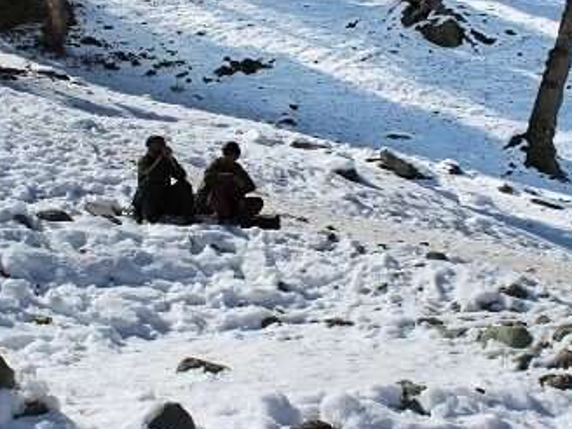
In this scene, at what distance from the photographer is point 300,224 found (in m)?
11.5

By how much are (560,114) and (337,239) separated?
1389cm

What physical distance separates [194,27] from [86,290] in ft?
65.7

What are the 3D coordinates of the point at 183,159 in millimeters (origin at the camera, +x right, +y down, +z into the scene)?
(-1667, -901, 14810)

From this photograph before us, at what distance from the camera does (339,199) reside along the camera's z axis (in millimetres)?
13918

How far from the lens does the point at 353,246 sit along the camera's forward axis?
1013cm

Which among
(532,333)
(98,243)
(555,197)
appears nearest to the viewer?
(532,333)

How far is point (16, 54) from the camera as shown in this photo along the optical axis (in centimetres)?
2383

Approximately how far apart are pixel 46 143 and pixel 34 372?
7.82 meters

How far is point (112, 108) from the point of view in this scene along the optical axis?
723 inches

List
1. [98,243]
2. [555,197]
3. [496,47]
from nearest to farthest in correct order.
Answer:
[98,243] < [555,197] < [496,47]

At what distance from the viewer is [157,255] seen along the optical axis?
9.06 m

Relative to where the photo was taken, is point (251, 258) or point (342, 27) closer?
point (251, 258)

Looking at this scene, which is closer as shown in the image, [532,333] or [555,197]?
[532,333]

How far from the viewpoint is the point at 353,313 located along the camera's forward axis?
27.1 ft

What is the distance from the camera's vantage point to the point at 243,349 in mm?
7030

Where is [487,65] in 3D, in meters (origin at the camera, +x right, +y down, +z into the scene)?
(5.57, -4.12, 24.86)

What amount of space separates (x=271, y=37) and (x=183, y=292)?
62.2ft

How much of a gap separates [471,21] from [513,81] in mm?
3804

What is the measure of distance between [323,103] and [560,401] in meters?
17.2

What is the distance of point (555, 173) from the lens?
1852cm

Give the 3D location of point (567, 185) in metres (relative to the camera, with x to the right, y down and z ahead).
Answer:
(5.65, -0.58, 18.21)

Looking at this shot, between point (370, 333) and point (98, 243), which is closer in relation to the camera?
point (370, 333)
